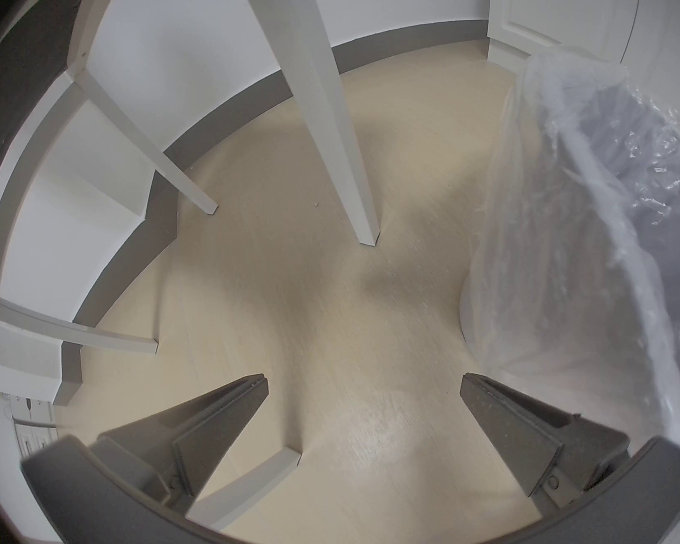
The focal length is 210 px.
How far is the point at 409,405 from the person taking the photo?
0.23 meters

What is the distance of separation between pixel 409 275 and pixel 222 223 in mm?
382

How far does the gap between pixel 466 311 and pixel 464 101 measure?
48.6cm

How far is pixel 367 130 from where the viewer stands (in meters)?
0.40

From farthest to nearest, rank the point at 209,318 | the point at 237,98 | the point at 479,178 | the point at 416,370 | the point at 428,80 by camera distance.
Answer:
the point at 237,98 → the point at 428,80 → the point at 209,318 → the point at 479,178 → the point at 416,370

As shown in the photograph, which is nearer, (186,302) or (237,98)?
(186,302)

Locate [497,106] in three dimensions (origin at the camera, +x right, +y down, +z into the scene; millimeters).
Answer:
(355, -389, 338)

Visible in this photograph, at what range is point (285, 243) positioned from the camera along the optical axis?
13.86 inches

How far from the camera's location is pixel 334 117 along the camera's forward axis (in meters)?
0.13

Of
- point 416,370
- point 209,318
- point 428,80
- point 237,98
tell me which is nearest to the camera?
point 416,370

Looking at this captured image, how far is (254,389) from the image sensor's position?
0.09 metres

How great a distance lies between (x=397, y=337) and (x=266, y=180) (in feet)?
1.29

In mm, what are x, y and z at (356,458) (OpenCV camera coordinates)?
(16, 237, 219)

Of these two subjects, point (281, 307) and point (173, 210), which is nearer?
point (281, 307)

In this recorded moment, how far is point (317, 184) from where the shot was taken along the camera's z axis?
1.240 feet

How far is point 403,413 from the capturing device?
0.735 feet

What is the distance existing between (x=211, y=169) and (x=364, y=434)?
68.6 cm

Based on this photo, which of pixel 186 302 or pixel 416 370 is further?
pixel 186 302

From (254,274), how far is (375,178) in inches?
10.32

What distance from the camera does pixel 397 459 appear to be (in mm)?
206

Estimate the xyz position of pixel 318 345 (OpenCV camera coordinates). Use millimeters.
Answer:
(-30, 99, 281)

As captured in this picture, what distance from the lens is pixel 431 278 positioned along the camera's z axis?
10.56 inches

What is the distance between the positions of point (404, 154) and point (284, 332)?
0.36m
